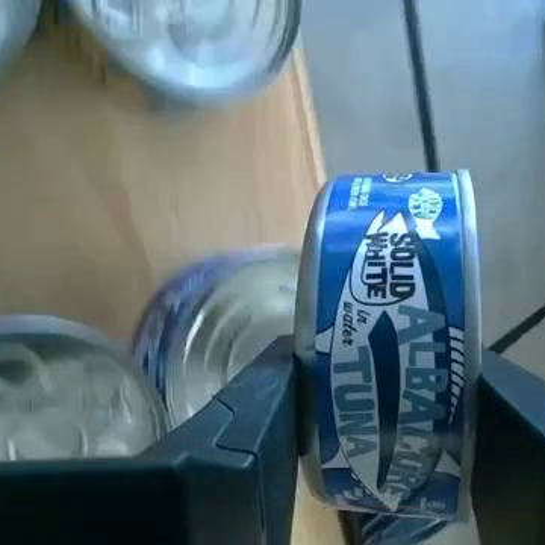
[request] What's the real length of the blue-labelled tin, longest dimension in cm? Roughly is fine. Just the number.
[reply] 7
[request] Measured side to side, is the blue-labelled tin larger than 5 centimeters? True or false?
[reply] False.
